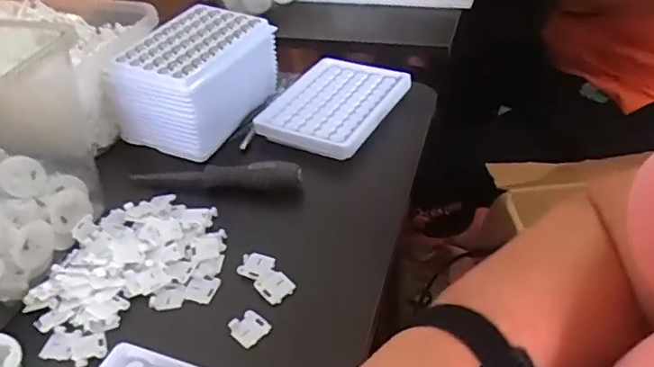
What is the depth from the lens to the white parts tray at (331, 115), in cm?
50.2
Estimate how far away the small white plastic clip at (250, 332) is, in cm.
33.8
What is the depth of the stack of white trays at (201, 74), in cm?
49.9
